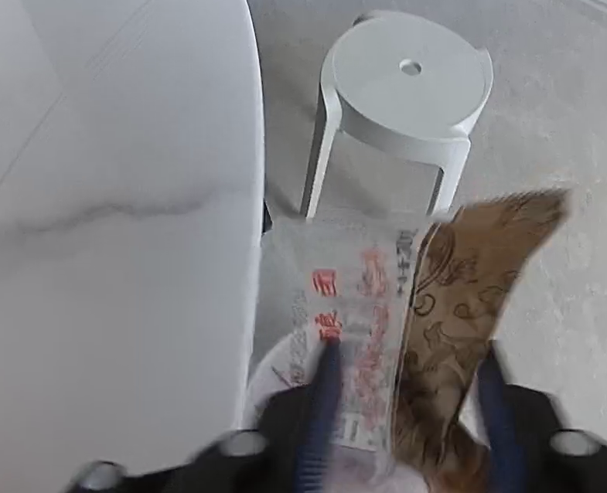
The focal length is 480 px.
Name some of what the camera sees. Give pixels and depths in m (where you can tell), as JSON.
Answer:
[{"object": "clear wrapper", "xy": [355, 313]}, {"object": "white stool", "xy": [409, 81], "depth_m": 0.713}, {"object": "table", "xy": [69, 89], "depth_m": 0.320}]

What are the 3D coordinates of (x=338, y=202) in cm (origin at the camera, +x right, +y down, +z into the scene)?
(8.1, -10.4, 111.7)

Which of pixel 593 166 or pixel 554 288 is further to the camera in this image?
pixel 593 166

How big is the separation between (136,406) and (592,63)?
1665mm

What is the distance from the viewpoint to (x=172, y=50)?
0.33 meters

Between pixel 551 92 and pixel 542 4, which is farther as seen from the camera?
pixel 542 4

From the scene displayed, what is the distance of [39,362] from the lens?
24.4cm

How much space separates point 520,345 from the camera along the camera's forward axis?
37.96 inches

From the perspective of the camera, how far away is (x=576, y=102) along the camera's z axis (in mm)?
1241

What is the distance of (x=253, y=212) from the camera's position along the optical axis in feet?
0.91

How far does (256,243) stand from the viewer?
0.887 ft

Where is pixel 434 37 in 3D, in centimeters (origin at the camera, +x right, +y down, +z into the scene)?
(21.5, -36.8, 75.3)

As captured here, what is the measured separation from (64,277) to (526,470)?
26.8 centimetres

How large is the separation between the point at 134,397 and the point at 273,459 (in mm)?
183

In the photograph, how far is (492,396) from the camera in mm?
93

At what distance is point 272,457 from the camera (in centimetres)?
8.2

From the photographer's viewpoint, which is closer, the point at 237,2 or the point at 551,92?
the point at 237,2

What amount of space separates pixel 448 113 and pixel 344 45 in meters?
0.21
